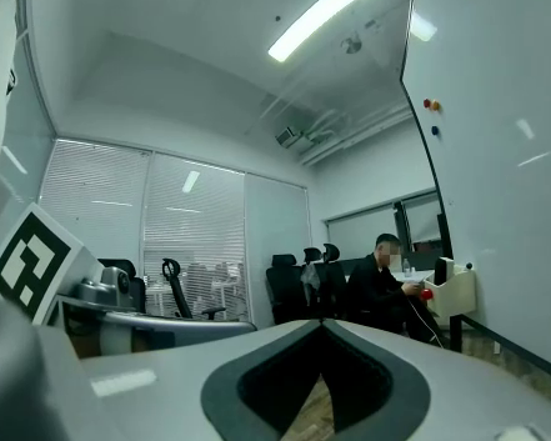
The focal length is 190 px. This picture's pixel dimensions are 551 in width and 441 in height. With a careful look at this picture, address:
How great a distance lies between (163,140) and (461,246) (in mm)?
2953

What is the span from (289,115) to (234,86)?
105.3cm

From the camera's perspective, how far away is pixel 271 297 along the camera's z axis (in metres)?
2.480

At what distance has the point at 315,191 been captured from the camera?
3401 millimetres

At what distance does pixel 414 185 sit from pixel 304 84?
2.100m

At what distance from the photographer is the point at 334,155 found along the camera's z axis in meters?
3.182

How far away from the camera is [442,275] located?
0.324 m

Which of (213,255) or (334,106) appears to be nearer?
(213,255)

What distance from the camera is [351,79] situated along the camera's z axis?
218.2 cm

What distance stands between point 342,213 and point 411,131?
63.97 inches

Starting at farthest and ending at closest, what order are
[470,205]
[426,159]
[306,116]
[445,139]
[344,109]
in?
[306,116], [344,109], [426,159], [445,139], [470,205]

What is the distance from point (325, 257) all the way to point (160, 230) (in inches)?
73.55

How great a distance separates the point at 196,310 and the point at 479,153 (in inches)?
102.35

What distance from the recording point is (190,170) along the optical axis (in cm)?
244.4

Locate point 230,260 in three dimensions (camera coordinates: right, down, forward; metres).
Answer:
(-0.582, 0.502, 2.434)

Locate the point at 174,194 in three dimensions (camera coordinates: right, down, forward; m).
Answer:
(-1.246, -0.323, 2.303)

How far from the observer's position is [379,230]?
2507 mm

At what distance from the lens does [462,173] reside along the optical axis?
29.9 centimetres

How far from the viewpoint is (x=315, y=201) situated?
10.970 feet

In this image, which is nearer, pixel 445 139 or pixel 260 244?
pixel 445 139

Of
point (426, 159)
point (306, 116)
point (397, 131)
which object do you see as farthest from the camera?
point (306, 116)

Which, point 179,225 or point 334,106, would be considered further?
point 334,106

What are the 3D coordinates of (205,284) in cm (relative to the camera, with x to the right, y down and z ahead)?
(-86.1, 74.7, 223.6)
